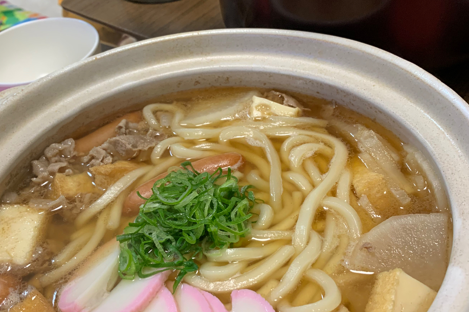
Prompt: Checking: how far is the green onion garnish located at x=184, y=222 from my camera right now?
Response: ~30.5 cm

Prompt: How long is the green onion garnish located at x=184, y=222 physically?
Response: ~7.3 cm

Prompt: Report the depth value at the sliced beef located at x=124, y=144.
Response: ~37.1 cm

